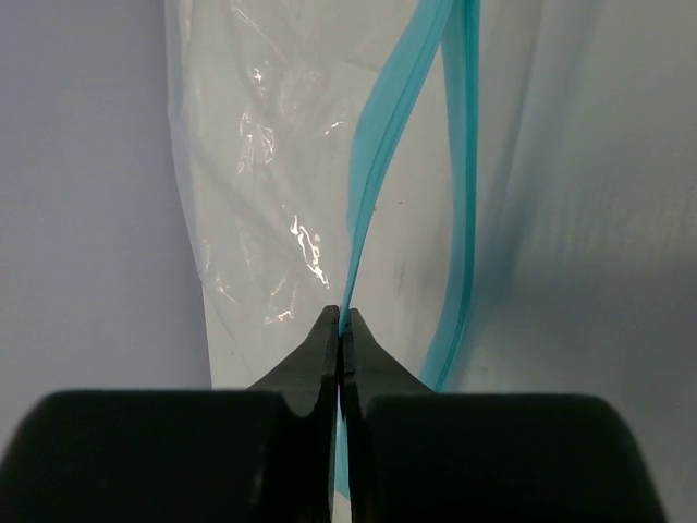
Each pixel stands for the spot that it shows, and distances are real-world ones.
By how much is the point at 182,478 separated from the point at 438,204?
0.422 ft

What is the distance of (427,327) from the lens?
0.16 meters

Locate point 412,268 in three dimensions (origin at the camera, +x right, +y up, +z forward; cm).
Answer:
(2.4, -0.1, 16.4)

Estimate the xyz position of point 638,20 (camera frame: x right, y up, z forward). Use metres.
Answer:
(0.061, 0.052, 0.089)

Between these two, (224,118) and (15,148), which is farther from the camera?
(15,148)

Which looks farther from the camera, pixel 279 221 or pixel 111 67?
pixel 111 67

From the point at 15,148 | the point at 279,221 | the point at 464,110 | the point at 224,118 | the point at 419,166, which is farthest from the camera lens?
the point at 15,148

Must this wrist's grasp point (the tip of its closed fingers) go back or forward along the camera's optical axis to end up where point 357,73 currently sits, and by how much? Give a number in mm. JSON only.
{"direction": "forward", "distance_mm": 20}

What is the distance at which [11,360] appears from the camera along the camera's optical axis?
16.89 inches

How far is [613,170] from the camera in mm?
97

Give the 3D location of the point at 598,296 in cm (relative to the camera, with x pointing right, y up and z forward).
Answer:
(6.2, -0.8, 10.5)

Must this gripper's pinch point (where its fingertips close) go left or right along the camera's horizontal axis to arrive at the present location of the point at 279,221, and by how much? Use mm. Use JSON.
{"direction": "left", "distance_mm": 40}

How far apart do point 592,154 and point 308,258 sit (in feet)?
0.51

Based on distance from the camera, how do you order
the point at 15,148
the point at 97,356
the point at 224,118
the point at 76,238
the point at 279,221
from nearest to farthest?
1. the point at 279,221
2. the point at 224,118
3. the point at 15,148
4. the point at 76,238
5. the point at 97,356

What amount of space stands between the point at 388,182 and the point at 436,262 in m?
0.04

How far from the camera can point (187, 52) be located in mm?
371

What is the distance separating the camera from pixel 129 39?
404 mm

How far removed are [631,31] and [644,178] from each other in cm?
3.1

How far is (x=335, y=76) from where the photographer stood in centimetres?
18.3

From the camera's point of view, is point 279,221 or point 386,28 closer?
point 386,28

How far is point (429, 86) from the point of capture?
13.8 centimetres

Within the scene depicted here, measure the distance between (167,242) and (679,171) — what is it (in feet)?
1.56

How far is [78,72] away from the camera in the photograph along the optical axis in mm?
391

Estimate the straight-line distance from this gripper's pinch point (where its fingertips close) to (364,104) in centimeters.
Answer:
8.5

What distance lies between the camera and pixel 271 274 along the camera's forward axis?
281 mm

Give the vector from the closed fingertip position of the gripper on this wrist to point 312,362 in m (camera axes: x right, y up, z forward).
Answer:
(-0.007, -0.003, -0.052)

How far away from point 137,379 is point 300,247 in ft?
1.25
